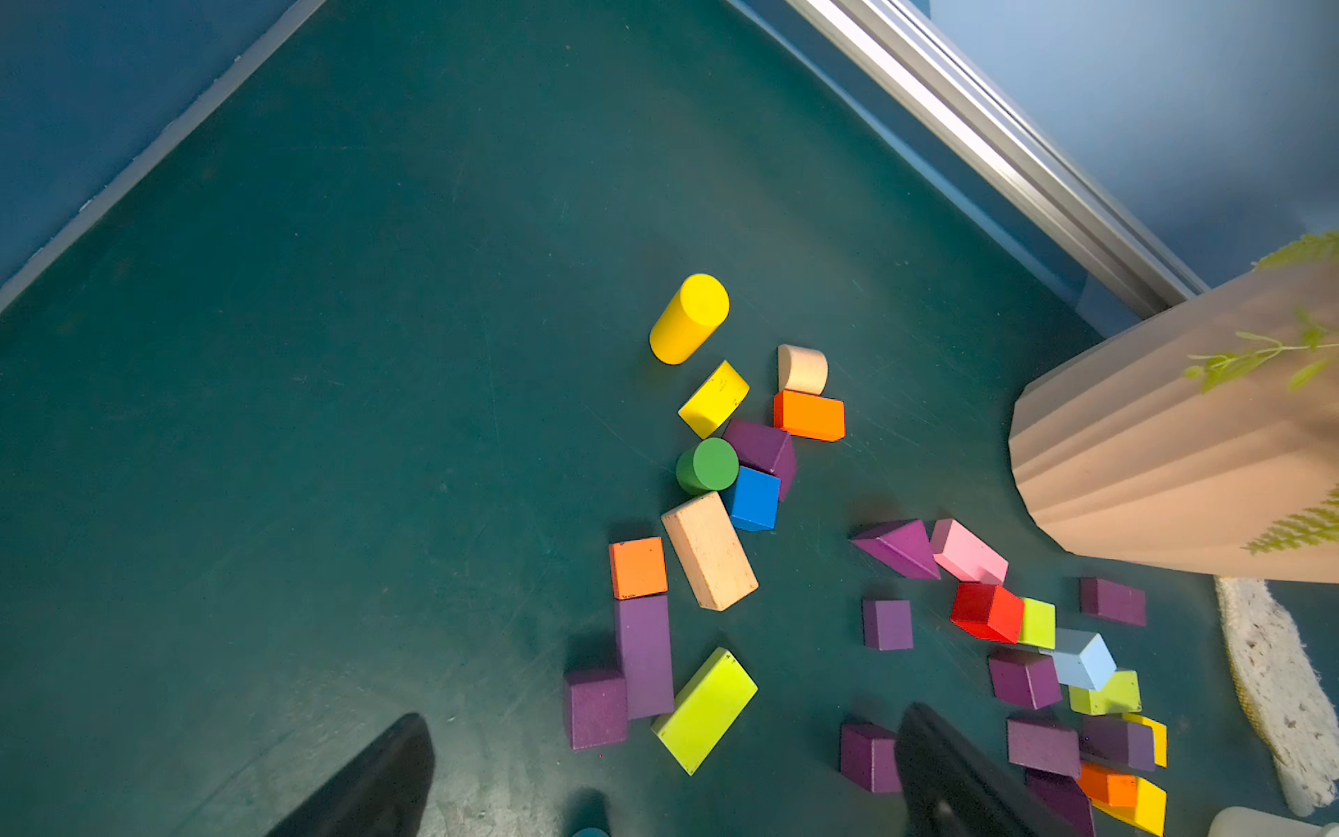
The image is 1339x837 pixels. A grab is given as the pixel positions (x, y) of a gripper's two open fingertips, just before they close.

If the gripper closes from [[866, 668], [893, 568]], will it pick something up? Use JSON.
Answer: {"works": false, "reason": "blocked"}

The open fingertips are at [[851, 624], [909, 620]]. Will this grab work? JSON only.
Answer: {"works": true}

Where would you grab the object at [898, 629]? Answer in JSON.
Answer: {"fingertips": [[839, 614], [918, 619]]}

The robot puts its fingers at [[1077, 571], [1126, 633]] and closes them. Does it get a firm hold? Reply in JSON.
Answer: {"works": false, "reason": "blocked"}

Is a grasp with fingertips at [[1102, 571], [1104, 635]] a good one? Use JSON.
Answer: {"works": true}

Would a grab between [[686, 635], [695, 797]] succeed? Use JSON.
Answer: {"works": true}

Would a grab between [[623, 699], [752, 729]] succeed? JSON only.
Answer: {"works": false, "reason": "finger_hits_object"}

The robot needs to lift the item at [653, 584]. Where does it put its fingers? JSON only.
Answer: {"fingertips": [[540, 691], [685, 651]]}

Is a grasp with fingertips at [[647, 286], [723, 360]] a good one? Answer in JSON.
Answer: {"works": true}

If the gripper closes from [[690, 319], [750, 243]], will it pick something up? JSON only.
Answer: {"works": false, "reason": "finger_hits_object"}

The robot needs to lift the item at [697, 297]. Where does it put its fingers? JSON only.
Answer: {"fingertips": [[655, 294], [716, 352]]}

